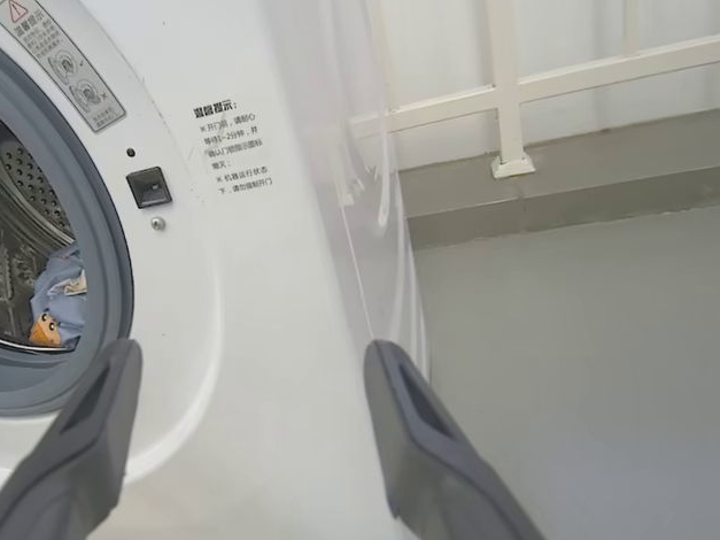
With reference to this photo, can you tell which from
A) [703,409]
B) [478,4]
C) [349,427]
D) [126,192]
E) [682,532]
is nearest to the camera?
[126,192]

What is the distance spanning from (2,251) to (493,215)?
80.5 centimetres

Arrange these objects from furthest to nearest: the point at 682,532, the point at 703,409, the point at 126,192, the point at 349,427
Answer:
the point at 703,409, the point at 682,532, the point at 349,427, the point at 126,192

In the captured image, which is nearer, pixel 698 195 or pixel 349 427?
pixel 349 427

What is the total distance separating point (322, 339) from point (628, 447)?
467 mm

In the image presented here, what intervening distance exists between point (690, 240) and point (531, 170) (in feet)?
0.876

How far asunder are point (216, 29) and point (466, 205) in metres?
0.865

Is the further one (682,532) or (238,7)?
(682,532)

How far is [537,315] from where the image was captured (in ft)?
2.915

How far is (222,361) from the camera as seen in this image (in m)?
0.335

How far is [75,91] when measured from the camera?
10.60 inches

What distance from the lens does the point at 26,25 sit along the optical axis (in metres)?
0.251

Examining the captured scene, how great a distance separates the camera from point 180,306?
13.23 inches

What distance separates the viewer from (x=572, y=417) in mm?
701

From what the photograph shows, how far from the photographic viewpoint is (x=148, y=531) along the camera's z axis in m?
0.435

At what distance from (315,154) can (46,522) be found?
24.0 centimetres

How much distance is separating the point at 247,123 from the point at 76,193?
0.387 ft

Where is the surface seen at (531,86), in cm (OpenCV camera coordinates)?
(28.6, -31.5, 104.6)

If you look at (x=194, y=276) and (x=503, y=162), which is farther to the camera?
(x=503, y=162)

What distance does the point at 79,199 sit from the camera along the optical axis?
11.76 inches

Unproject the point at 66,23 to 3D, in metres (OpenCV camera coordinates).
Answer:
(-0.142, -0.122, 0.251)

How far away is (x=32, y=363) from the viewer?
443 millimetres

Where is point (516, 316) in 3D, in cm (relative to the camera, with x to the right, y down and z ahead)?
(22.1, 6.8, 89.3)
